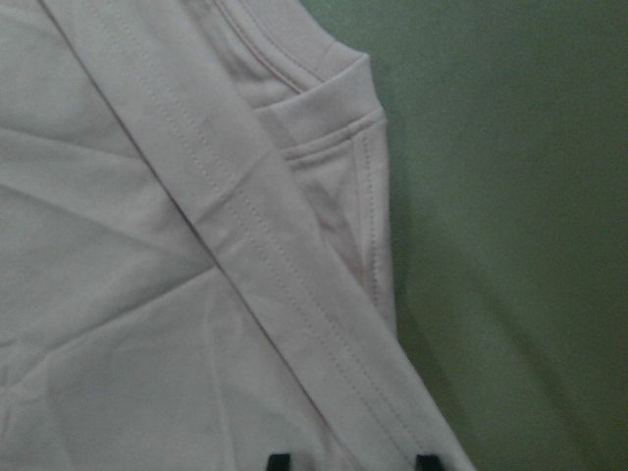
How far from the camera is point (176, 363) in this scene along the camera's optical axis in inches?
5.92

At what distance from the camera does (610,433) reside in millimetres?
153

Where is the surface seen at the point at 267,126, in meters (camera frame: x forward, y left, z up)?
(0.155, 0.016, 0.037)

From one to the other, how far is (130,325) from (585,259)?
156 millimetres

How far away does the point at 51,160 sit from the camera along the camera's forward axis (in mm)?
153

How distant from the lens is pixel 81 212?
5.99 inches

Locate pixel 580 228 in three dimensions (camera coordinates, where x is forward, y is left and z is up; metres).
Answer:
(0.157, -0.092, 0.002)

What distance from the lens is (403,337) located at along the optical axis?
154 mm

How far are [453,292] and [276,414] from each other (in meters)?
0.072

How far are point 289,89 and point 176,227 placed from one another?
6.1 cm

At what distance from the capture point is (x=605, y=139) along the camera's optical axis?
15.9 cm

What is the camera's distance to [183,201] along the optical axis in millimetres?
150

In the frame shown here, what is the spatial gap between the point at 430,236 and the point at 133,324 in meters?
0.104

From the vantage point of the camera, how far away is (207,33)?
15.6cm

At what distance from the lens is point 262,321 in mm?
151

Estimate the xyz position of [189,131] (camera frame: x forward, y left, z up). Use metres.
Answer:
(0.151, 0.042, 0.034)

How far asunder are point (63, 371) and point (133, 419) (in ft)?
0.093

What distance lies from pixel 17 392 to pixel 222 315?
0.072 meters
